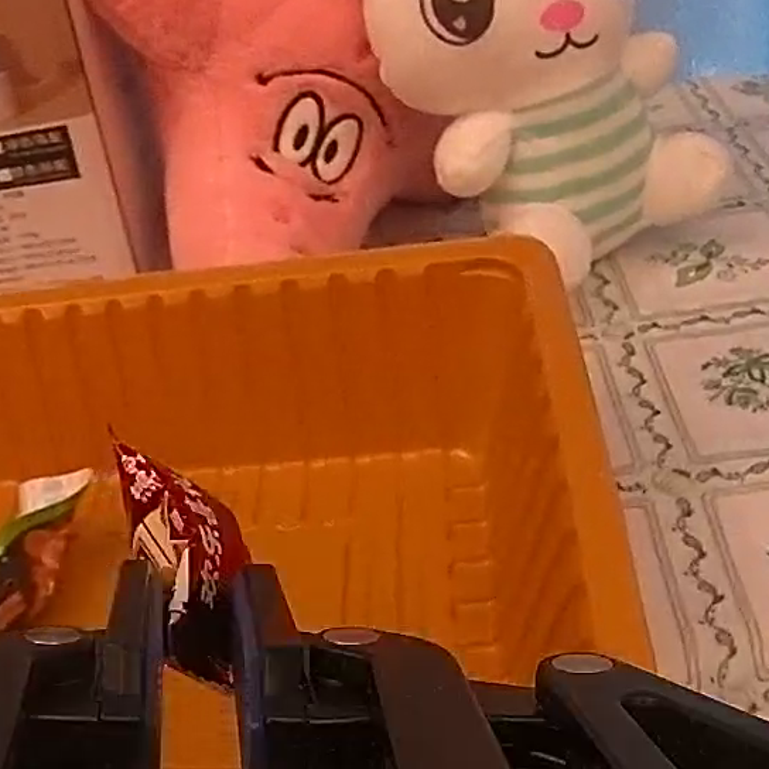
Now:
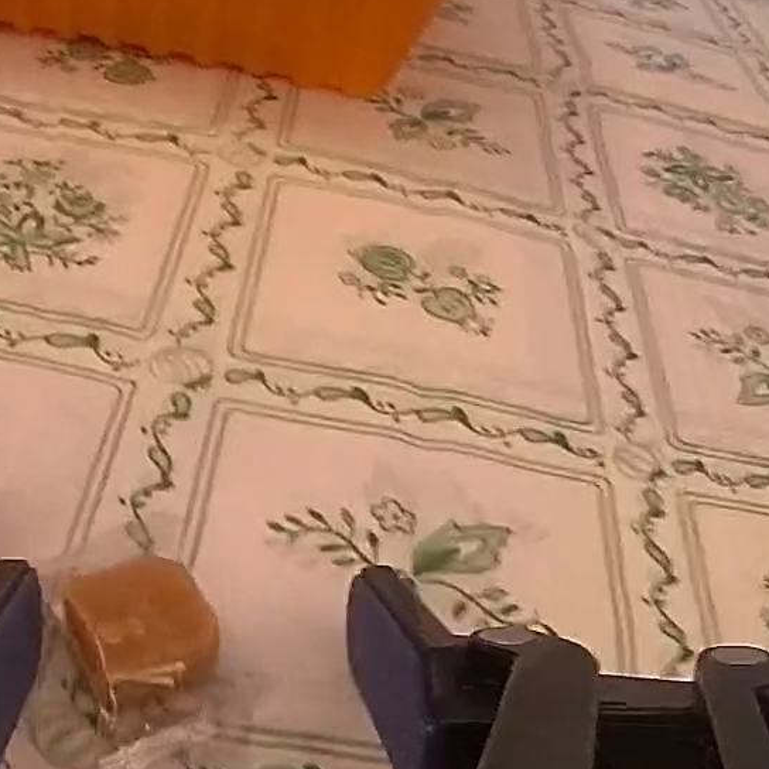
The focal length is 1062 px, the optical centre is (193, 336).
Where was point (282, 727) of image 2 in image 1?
out of view
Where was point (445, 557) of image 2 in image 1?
out of view
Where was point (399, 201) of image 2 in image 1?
out of view
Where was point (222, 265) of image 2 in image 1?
out of view
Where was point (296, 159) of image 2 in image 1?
out of view
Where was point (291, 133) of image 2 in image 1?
out of view
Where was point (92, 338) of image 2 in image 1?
out of view
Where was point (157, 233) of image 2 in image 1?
out of view
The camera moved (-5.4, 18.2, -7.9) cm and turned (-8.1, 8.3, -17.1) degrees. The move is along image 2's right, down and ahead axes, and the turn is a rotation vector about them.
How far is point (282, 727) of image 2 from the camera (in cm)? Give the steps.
Same point in image 1: out of view, so can't triangulate
Depth: about 16.2 cm
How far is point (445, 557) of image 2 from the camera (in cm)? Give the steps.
Same point in image 1: out of view, so can't triangulate
Depth: about 19.2 cm
